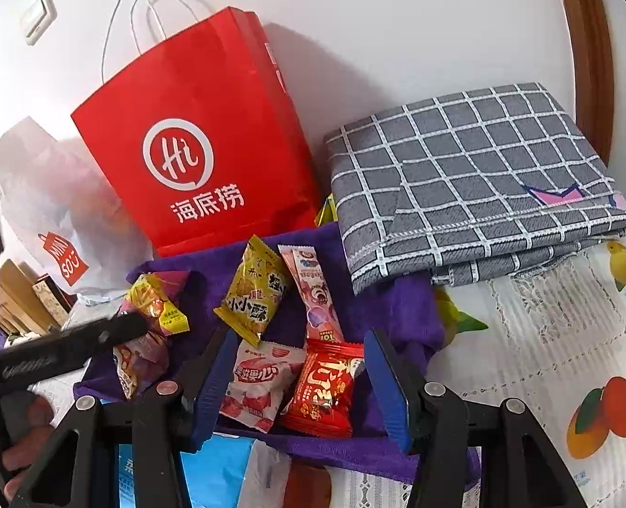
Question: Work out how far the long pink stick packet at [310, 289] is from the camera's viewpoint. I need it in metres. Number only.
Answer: 0.238

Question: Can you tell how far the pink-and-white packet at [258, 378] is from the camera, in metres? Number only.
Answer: 0.196

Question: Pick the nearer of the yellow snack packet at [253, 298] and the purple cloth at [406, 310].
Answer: purple cloth

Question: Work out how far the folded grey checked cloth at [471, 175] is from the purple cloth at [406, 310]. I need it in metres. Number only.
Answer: 0.162

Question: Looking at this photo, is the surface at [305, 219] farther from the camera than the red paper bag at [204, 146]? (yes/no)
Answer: yes

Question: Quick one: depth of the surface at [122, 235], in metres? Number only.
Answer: 0.339

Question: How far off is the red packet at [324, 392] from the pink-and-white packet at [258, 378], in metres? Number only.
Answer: 0.054

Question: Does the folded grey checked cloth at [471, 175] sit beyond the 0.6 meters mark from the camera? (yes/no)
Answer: no

